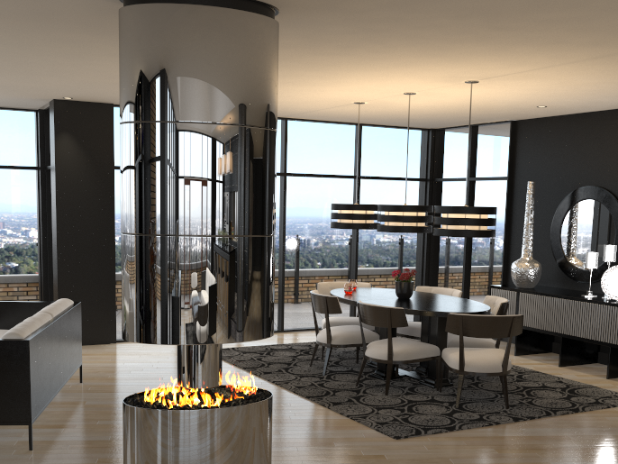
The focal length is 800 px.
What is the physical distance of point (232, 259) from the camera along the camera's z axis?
4.36 metres

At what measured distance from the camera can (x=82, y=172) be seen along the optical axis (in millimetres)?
8971

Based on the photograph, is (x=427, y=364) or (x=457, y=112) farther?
(x=457, y=112)

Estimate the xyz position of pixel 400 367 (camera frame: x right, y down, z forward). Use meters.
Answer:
(0.94, 1.39, 8.12)

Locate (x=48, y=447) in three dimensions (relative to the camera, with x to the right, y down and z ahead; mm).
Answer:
(-1765, 1451, 5239)

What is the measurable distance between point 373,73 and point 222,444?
354cm

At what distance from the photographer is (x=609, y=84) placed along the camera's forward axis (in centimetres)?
700

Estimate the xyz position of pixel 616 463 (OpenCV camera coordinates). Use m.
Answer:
(2.05, 1.54, 5.19)

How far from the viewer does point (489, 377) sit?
304 inches

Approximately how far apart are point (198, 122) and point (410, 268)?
7377 mm

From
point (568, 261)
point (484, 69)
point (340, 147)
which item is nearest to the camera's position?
point (484, 69)

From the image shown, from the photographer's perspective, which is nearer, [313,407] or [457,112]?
[313,407]

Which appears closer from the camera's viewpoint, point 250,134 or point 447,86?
point 250,134

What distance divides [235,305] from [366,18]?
6.01 feet

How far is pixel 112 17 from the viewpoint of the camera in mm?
4865

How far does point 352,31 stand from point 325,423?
9.35 feet

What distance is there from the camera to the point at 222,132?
14.1 feet

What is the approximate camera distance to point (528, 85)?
7.14m

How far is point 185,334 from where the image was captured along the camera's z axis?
4.27 metres

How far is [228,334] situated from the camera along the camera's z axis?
4359 mm

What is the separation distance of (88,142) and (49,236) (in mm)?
1565

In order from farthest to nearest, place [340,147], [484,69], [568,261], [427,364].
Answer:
[340,147] → [568,261] → [427,364] → [484,69]

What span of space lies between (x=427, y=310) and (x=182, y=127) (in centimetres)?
341
